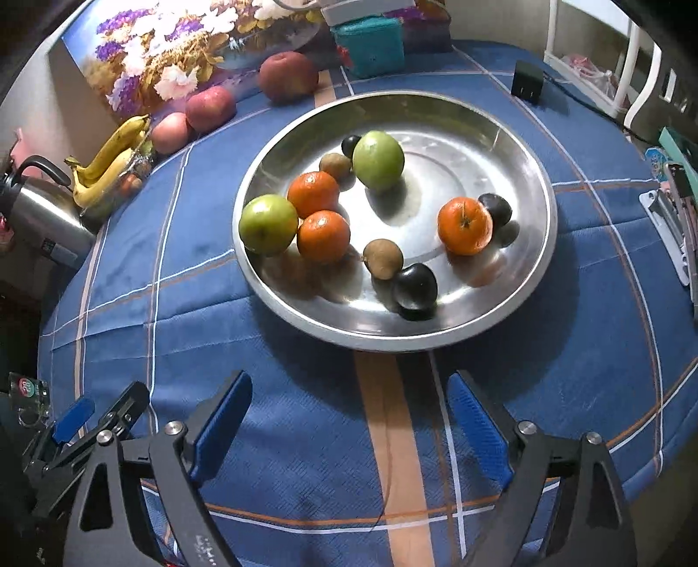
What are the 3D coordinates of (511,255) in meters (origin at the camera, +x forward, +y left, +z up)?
(0.150, -0.107, 0.029)

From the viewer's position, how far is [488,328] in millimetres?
118

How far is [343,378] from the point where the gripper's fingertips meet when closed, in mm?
31

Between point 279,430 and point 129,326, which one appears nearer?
point 279,430

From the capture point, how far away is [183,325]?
0.650ft

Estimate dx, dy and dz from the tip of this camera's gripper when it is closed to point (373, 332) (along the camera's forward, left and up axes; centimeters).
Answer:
(1.0, -1.2, 1.9)

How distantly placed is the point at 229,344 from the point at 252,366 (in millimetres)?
27

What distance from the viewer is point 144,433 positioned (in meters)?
0.17

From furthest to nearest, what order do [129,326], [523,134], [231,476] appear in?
[129,326]
[523,134]
[231,476]

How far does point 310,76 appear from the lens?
24.2 cm

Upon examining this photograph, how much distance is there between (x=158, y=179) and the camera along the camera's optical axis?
29.5cm

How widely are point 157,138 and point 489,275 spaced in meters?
0.46

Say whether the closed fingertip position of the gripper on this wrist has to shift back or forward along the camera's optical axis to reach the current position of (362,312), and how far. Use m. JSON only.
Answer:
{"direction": "forward", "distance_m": 0.034}

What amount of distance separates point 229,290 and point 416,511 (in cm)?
20.6

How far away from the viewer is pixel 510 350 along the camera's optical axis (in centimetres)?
13.9

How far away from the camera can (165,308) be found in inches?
8.26

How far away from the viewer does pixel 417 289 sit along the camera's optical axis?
147 millimetres

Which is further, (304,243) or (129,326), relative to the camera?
(129,326)

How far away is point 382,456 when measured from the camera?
0.449 ft

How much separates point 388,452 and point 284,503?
80 millimetres

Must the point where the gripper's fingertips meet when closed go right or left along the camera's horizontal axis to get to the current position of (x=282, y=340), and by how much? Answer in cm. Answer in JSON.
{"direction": "left", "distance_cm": 4.5}

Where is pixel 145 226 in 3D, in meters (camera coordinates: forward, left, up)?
(0.264, 0.262, 0.095)

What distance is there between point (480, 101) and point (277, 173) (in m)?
0.24

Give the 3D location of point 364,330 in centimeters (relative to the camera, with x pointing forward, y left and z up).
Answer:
(14.0, -0.9, -1.6)

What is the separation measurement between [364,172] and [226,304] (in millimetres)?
142

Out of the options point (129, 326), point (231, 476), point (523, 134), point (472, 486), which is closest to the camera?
point (472, 486)

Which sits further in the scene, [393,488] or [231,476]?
[231,476]
